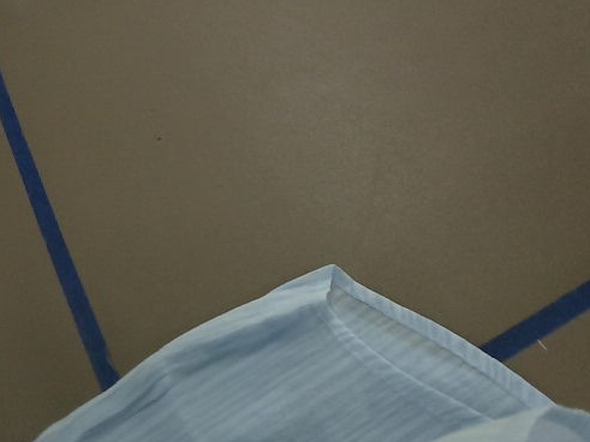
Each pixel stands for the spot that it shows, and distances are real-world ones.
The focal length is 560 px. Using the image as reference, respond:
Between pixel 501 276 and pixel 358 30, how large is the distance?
161 millimetres

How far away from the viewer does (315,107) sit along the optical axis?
29.7cm

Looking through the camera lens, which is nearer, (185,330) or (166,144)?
(185,330)

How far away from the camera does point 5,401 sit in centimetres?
24.9

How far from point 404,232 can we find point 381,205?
1.7 cm

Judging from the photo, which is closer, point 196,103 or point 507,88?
point 507,88

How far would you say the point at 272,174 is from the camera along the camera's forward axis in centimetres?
28.2

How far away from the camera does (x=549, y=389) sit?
0.216 meters

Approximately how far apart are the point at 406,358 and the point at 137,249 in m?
0.139

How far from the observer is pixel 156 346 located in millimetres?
250

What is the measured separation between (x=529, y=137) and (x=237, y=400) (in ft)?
0.596

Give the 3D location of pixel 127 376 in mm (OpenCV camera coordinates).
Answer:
(-75, 69, 244)

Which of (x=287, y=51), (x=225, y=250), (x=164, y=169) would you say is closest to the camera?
(x=225, y=250)

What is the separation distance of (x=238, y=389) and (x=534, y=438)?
11.5cm

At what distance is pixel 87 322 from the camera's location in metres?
0.261

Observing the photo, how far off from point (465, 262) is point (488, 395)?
0.057 meters

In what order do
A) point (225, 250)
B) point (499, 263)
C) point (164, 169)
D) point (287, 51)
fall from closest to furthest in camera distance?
point (499, 263) → point (225, 250) → point (164, 169) → point (287, 51)

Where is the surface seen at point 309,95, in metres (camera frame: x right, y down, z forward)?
(0.008, -0.068, 0.302)

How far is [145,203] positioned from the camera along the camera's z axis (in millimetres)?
286

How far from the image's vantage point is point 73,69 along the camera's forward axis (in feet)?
1.113

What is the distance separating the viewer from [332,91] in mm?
300

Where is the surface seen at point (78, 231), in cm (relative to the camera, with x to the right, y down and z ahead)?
(-11.2, 0.5, 28.5)
